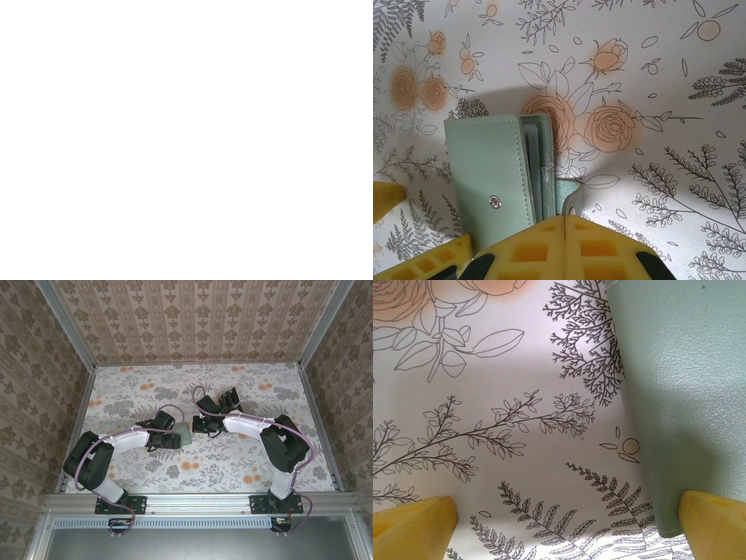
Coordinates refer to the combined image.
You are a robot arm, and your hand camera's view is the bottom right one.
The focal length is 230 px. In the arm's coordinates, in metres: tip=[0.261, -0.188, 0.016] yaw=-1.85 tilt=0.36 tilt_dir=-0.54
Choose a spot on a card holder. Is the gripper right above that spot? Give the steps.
Card holder: pixel (676, 397)
Spot straight below the gripper: (564, 499)
Offset right in the image ≈ 0.040 m
Offset up in the image ≈ 0.044 m
Image right, in the arm's axes = (cos(yaw), sin(yaw)) = (cos(-1.85), sin(-1.85)) = (-0.276, -0.961)
Image up, in the arm's axes = (-sin(yaw), cos(yaw)) = (0.961, -0.276)
Move = offset right × image right + offset up × image up = 0.040 × (-0.276, -0.961) + 0.044 × (0.961, -0.276) = (0.031, -0.051) m
Target = tip + move = (0.261, -0.188) + (0.031, -0.051) = (0.292, -0.239) m
Distance to move = √(0.031² + (-0.051)²) = 0.060 m
Lined up (within 0.02 m)? 0.060 ≥ 0.02, so no
